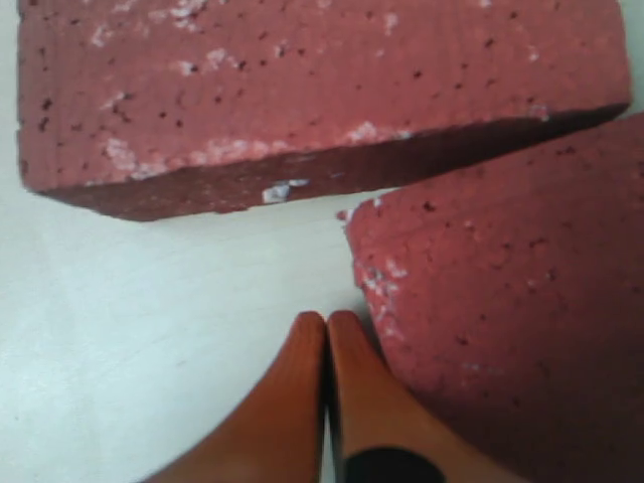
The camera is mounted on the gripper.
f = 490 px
I need to know: is the spot at 34,140 nearer the camera than the spot at 257,375 is? Yes or no?
Yes.
I need to know: is the spot at 577,57 nearer the camera than the spot at 217,236 is? Yes or no?
Yes.
I need to know: is the spot at 314,422 nearer the camera than the spot at 72,173 is? Yes or no?
Yes.
Determine the distance from the spot at 338,277 to the spot at 257,375. Use cm. Number only.
3.4
Determine whether the spot at 338,277 is located at a distance greater than 8 centimetres from the camera. Yes or no?
Yes.
